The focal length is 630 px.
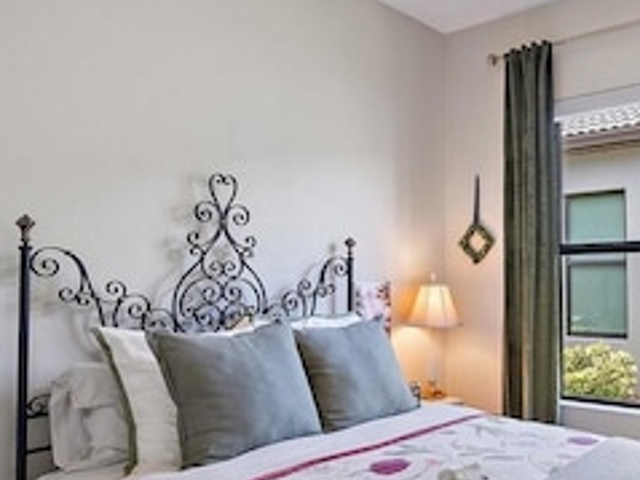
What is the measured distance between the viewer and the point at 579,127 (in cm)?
368

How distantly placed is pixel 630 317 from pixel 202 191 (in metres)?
2.51

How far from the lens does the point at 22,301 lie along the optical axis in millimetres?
2712

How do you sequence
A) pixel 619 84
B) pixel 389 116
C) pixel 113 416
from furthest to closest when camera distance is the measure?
1. pixel 389 116
2. pixel 619 84
3. pixel 113 416

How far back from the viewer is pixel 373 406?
2.70 meters

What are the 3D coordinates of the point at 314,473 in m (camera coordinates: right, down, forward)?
(0.02, 0.73, 2.03)

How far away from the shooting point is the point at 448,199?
14.0ft

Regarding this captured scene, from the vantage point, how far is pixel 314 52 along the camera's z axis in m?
3.69

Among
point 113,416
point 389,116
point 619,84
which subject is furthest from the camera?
point 389,116

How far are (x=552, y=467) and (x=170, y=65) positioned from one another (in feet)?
7.85

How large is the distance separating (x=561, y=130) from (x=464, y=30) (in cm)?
106

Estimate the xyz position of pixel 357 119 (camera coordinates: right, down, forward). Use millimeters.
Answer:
(287, -714, 3871)

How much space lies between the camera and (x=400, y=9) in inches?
162

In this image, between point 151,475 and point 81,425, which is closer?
point 151,475

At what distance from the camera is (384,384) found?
278 centimetres

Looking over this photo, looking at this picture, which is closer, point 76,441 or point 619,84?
point 76,441

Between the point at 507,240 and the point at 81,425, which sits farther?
the point at 507,240

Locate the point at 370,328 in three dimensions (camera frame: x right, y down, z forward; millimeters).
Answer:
(281, 415, 2991)

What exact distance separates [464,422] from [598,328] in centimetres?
162

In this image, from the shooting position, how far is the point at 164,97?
10.3ft

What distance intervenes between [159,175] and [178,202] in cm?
14

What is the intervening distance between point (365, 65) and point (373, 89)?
15 centimetres

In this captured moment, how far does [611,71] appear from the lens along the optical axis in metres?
3.40
